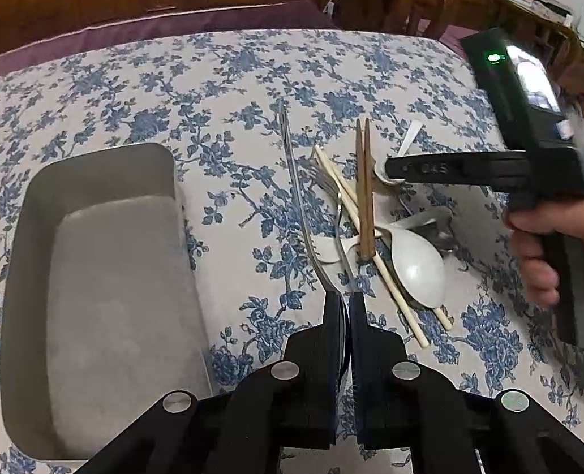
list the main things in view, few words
grey bin, utensils, floral cloth, black grippers, hand

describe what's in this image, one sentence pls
A black gripper is over a table with a blue and white floral cloth, with a grey bin on the left, a pile of mixed utensils, and a hand with another black gripper on the right.

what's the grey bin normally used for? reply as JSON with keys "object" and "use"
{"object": "grey bin", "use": "holding or storing items"}

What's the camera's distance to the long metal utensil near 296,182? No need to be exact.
12 in.

